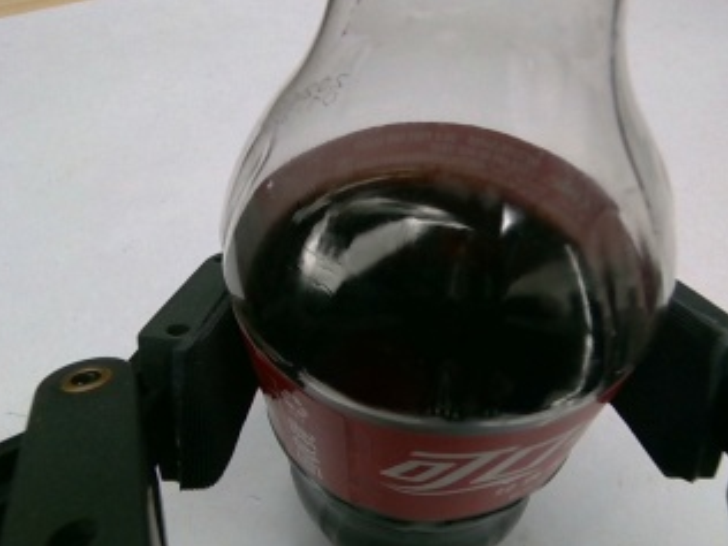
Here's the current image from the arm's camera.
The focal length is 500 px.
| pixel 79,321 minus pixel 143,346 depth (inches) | 4.4 |
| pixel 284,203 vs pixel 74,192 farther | pixel 74,192 |
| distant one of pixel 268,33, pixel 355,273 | pixel 268,33 |
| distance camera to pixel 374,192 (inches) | 2.7 |
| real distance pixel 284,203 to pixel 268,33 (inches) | 11.3 |
